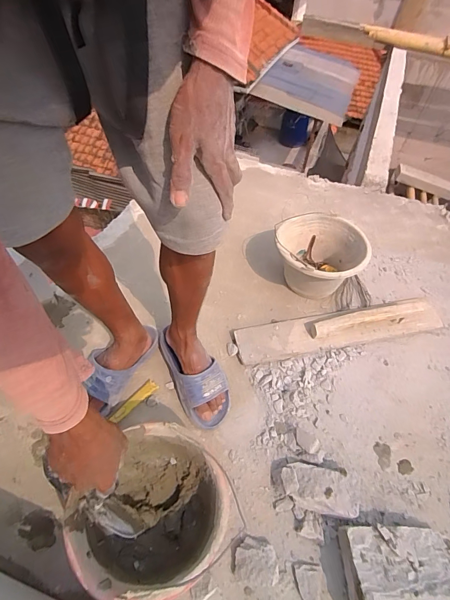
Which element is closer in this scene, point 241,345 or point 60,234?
point 60,234

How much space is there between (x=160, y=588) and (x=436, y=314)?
0.948 m

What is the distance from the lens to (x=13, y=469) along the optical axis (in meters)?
0.689

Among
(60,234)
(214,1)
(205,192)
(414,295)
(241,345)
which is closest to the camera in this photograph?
(214,1)

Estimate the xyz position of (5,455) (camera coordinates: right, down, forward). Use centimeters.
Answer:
(-44.5, 31.7, 70.3)

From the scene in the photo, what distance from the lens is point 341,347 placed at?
0.921 meters

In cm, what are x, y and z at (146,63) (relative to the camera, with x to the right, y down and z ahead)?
(-8.2, -24.6, 36.1)

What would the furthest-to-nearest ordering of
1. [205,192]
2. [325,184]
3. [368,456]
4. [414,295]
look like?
[325,184] > [414,295] > [368,456] > [205,192]

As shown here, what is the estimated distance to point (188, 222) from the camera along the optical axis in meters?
0.447

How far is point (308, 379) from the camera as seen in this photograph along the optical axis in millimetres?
859

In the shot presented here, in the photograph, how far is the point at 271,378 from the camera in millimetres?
852

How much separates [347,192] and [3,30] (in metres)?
1.259

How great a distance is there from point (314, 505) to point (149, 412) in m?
0.390

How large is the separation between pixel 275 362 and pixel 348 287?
0.359 metres

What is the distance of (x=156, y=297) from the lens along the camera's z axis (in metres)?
1.051

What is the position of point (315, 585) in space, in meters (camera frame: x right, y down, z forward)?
(0.159, 0.502, 0.610)

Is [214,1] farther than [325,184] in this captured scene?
No

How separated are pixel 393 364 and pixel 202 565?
0.661 meters

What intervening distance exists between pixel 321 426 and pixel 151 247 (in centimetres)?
72.9

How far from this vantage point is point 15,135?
0.392 metres

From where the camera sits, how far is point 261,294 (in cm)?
103.7

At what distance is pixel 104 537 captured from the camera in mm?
576
